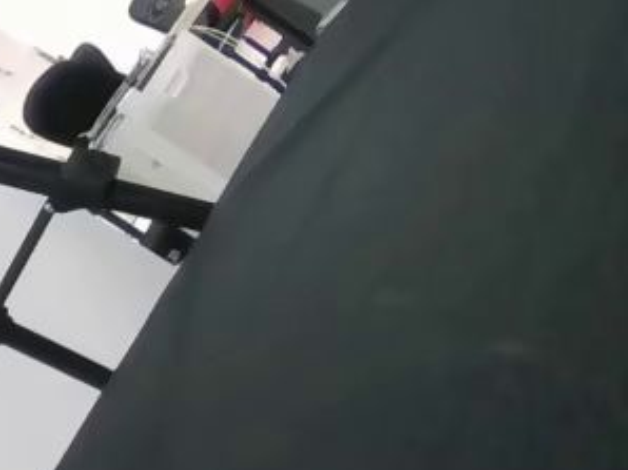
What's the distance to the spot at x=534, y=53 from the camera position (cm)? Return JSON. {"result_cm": 35.3}
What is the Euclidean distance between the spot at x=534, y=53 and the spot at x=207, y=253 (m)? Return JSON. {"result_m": 0.341}
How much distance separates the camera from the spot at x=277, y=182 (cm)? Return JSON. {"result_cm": 61.1}
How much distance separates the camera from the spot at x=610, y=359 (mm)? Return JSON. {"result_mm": 207}
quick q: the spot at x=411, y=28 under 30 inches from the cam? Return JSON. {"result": true}
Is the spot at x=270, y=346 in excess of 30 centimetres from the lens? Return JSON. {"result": true}
